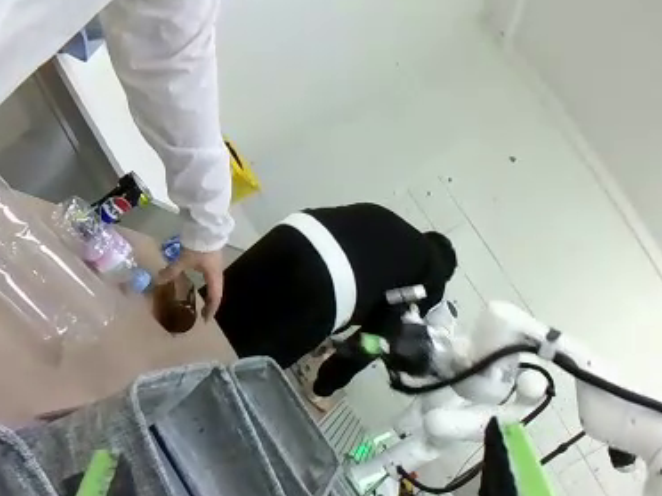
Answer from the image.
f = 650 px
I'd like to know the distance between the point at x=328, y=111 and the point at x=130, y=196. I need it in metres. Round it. 2.7
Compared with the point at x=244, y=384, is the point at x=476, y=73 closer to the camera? no
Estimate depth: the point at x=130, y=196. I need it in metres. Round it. 0.9
